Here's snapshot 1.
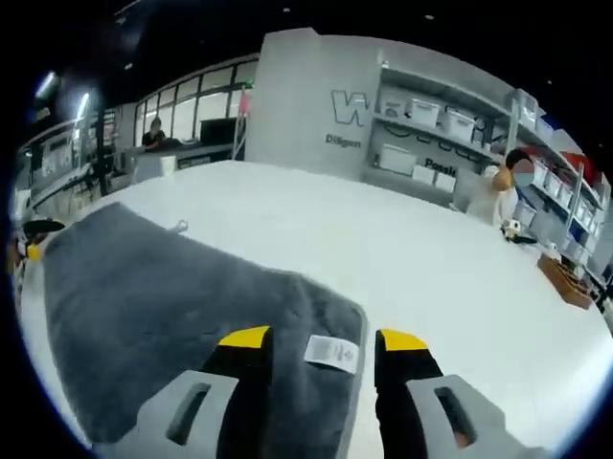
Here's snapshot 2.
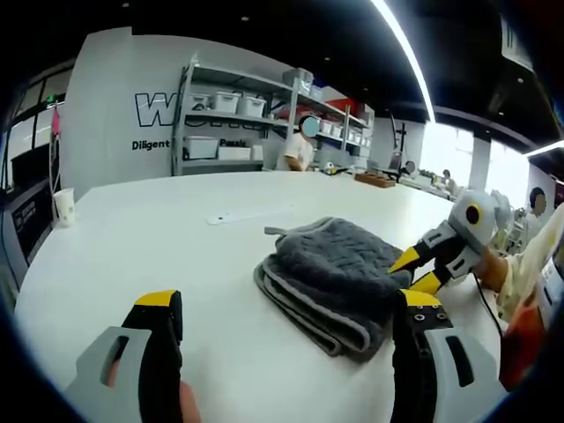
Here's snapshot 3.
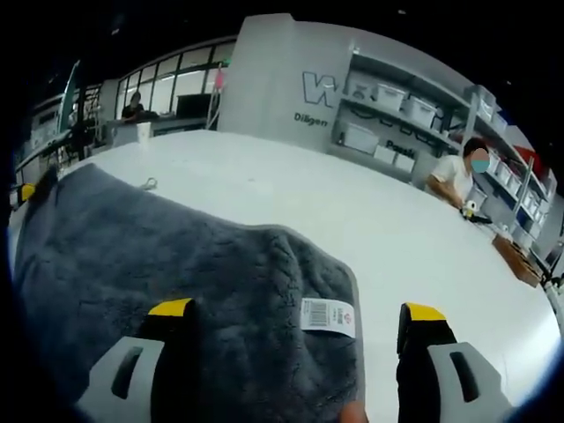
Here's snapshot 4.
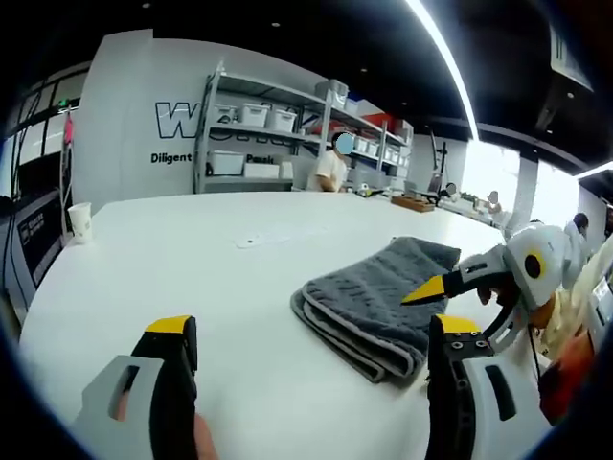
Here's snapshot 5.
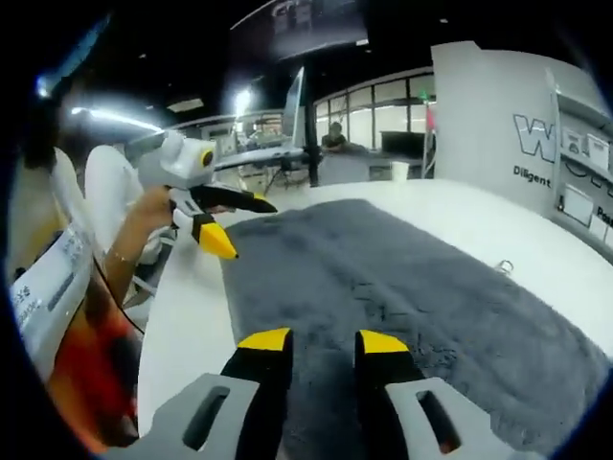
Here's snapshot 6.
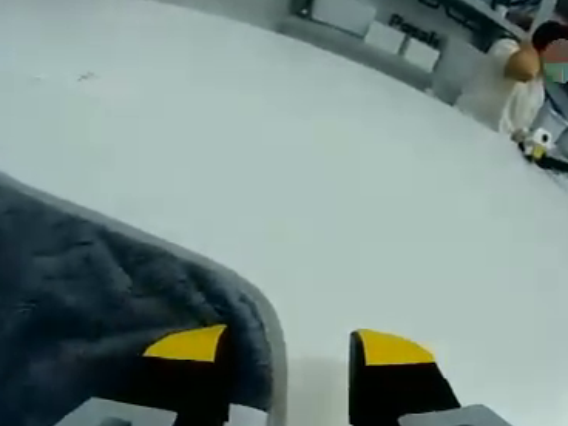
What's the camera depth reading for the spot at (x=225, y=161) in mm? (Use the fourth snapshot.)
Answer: Approximately 2064 mm.
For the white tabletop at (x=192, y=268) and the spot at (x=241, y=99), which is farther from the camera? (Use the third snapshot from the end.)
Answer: The spot at (x=241, y=99).
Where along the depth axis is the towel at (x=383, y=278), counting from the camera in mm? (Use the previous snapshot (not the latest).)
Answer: Approximately 218 mm.
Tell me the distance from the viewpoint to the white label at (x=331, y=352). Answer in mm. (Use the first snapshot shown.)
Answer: Approximately 165 mm.
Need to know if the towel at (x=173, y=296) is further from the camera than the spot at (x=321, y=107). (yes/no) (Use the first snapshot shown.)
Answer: No.
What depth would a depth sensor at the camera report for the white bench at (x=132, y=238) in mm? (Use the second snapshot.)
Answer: Approximately 264 mm.
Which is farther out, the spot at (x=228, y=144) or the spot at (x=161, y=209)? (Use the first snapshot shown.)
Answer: The spot at (x=228, y=144).
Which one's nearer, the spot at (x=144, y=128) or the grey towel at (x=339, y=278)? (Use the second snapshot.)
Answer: The grey towel at (x=339, y=278).
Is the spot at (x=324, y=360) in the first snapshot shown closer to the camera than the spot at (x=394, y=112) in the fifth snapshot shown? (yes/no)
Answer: Yes.
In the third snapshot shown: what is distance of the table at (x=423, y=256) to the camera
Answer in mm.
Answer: Approximately 253 mm.
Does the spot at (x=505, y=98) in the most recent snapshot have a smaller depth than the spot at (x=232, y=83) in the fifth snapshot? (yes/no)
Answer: Yes.
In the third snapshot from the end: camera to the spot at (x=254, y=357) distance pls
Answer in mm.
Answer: Approximately 163 mm.
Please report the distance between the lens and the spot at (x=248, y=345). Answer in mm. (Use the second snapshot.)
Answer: Approximately 139 mm.
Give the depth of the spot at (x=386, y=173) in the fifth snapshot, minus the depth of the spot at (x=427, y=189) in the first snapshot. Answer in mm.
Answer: 372 mm.
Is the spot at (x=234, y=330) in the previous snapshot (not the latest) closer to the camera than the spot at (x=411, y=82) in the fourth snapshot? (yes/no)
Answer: Yes.
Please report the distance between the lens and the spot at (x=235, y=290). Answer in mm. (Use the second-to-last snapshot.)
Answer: Approximately 207 mm.
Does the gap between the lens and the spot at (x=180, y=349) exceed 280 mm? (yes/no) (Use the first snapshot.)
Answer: No.
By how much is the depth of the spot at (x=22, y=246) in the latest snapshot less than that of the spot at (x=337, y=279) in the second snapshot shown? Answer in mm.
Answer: 48 mm.
